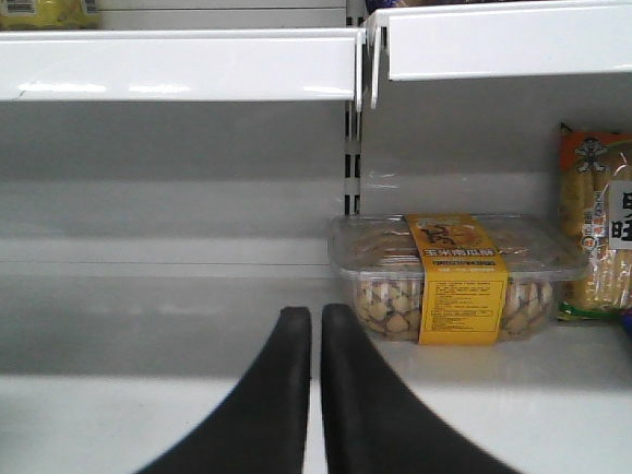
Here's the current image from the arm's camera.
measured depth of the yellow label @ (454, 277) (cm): 48.4
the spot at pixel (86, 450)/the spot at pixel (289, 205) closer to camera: spot at pixel (86, 450)
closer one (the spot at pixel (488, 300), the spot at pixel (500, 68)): spot at pixel (500, 68)
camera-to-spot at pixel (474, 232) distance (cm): 55.4
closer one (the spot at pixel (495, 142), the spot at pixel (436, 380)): spot at pixel (436, 380)
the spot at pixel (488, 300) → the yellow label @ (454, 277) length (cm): 4.0
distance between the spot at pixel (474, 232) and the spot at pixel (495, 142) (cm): 11.4
